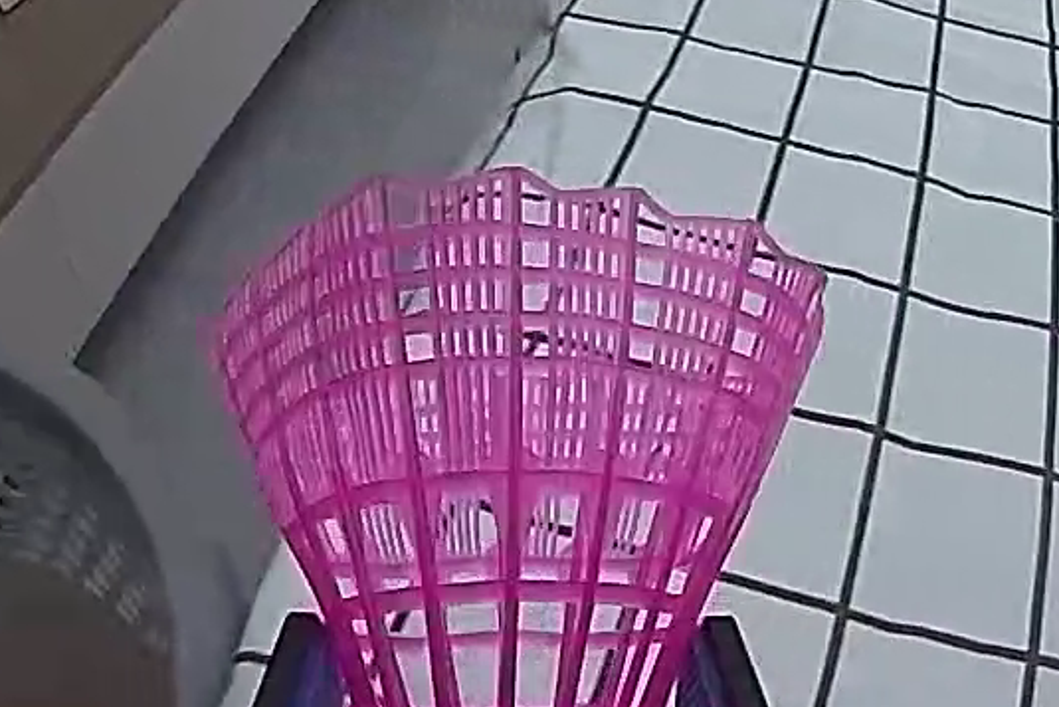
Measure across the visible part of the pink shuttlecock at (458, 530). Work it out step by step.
Real size: about 4.5 cm
Edge pixels: (243, 444), (699, 627)
Size in pixels = sqrt((699 - 243)^2 + (627 - 444)^2) = 491 px
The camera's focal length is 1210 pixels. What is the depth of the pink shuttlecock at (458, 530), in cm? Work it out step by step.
Depth = focal length * real size / size in pixels = 1210 * 4.5 / 491 = 11.1 cm
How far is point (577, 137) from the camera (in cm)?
32.2
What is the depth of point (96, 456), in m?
0.28
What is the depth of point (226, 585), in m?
0.26
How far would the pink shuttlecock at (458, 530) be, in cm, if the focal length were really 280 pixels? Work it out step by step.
Depth = focal length * real size / size in pixels = 280 * 4.5 / 491 = 2.6 cm
